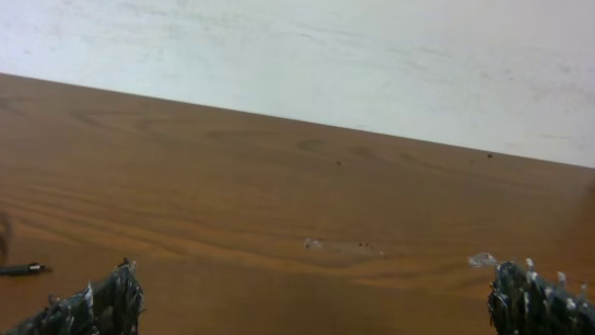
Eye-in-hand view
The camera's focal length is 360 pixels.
How far are the tips of the gripper jaws from the black plug at x=14, y=269? -> 290 mm
